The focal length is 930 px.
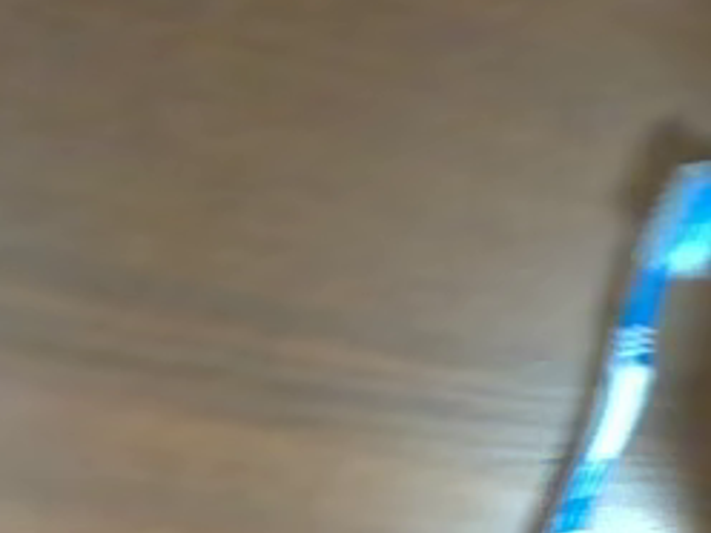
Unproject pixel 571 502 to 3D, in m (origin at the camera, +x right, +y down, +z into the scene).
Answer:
(0.079, 0.085, 0.332)

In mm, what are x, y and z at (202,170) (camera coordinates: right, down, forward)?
(-46, -29, 289)

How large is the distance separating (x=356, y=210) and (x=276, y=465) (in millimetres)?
94

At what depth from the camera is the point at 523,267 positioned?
1.007ft

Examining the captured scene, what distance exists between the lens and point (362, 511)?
33.3cm

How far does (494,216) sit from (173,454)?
133 mm

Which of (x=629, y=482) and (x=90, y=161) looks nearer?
(x=90, y=161)

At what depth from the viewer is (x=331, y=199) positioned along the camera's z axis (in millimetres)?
295

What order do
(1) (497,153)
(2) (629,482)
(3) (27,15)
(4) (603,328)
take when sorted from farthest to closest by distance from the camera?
1. (2) (629,482)
2. (4) (603,328)
3. (1) (497,153)
4. (3) (27,15)

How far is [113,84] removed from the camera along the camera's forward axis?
278mm

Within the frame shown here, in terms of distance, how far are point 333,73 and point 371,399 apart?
0.11m

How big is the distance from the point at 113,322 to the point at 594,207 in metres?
0.16

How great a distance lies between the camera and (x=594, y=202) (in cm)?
30.1

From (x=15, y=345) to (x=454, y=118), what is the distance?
0.506 feet

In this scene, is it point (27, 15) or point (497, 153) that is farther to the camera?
point (497, 153)

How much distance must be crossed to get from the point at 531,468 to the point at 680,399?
2.34 inches

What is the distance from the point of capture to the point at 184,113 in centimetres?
28.3

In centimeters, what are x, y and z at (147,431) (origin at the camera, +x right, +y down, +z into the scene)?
(-6.7, 5.4, 31.7)

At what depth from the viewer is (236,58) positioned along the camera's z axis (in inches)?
10.96

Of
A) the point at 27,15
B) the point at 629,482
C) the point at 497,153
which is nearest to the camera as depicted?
the point at 27,15

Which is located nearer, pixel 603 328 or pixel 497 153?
pixel 497 153

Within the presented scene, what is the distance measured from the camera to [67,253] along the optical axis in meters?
0.29

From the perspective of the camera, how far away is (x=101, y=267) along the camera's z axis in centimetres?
29.7
